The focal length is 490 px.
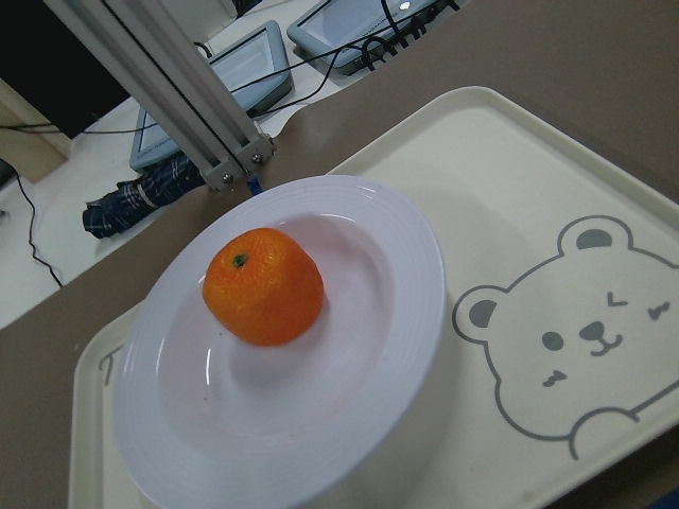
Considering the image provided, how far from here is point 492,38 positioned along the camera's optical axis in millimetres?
407

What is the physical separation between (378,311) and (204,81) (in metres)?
0.238

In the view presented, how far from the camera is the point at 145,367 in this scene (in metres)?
0.318

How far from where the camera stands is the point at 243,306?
28.6 centimetres

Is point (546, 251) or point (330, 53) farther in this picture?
point (330, 53)

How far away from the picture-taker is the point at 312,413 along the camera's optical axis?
0.277 m

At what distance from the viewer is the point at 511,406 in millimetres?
230

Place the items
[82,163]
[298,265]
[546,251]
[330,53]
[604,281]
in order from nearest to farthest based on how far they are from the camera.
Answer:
[604,281]
[546,251]
[298,265]
[330,53]
[82,163]

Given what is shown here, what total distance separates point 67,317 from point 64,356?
0.046m

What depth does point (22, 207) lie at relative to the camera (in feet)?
3.142

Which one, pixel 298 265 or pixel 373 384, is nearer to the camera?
pixel 373 384

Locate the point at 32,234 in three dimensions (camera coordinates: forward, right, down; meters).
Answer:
(0.860, -0.542, -0.032)

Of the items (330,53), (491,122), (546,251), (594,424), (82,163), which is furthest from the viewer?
(82,163)

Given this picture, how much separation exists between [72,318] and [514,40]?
0.449 meters

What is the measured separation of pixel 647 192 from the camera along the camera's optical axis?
25.2 centimetres

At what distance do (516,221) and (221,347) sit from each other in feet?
0.691

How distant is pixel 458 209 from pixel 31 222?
867mm

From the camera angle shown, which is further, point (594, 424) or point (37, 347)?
point (37, 347)

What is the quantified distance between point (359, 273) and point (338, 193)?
0.056 metres

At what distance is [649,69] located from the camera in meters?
0.313

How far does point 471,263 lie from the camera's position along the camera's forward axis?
0.288 meters

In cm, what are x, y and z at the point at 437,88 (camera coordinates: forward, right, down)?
(40.0, 7.9, -13.4)

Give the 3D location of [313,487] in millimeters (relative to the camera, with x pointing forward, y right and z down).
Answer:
(218, -12, 104)
